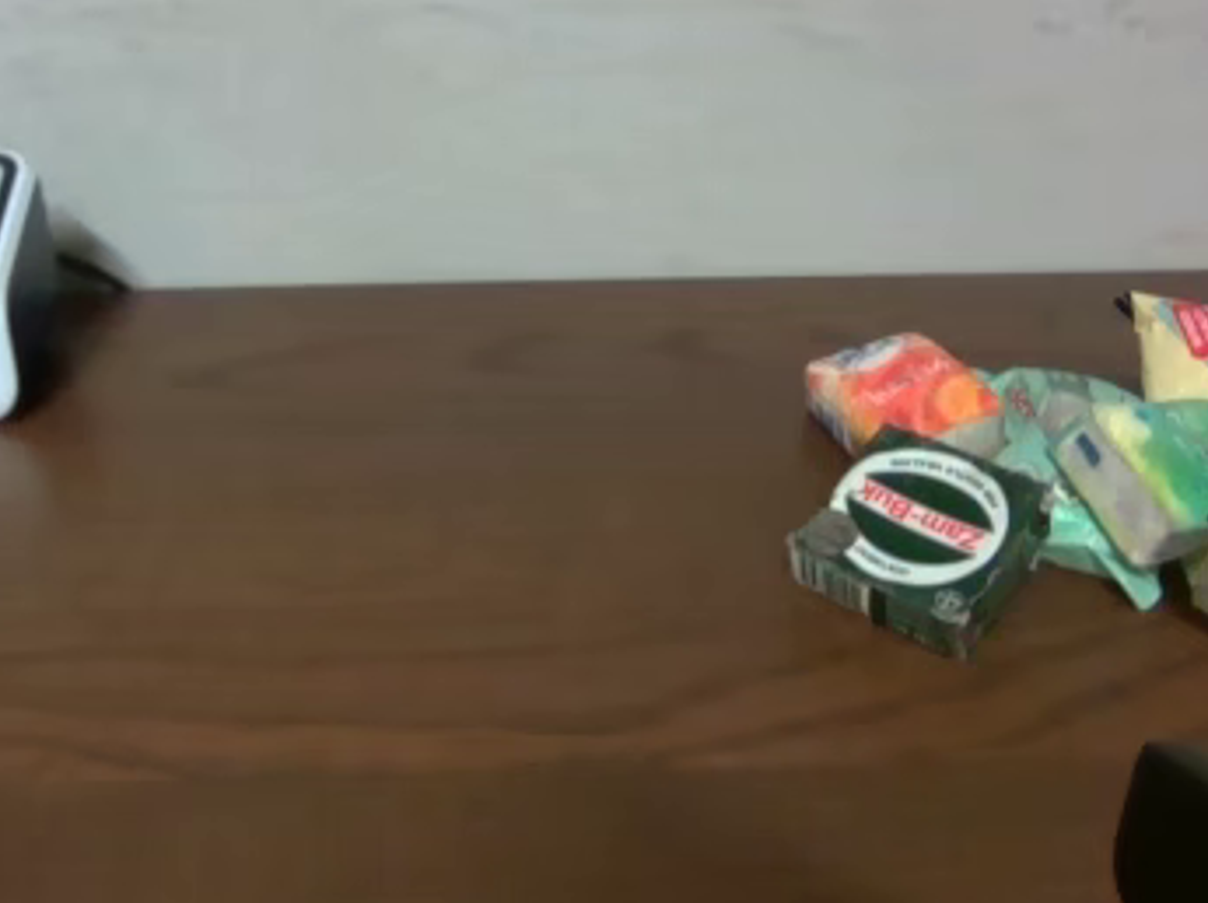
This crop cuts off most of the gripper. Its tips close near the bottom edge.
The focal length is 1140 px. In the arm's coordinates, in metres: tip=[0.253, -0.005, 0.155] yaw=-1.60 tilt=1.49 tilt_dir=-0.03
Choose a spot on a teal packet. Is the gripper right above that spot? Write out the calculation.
Teal packet: at (1045, 400)
Where the gripper would land: below the image
Offset right in the image ≈ 0.196 m
Offset up in the image ≈ 0.324 m
Image right, in the arm's axes = (cos(yaw), sin(yaw)) = (cos(-1.60), sin(-1.60)) = (-0.029, -1.000)
Image up, in the arm's axes = (-sin(yaw), cos(yaw)) = (1.000, -0.029)
Move = offset right * image right + offset up * image up = 0.196 * (-0.029, -1.000) + 0.324 * (1.000, -0.029) = (0.318, -0.205) m
Goal = tip + move = (0.253, -0.005) + (0.318, -0.205) = (0.571, -0.210) m
Length of the move = sqrt(0.318^2 + (-0.205)^2) = 0.378 m
Lined up (within 0.02 m)? 0.378 >= 0.02, so no
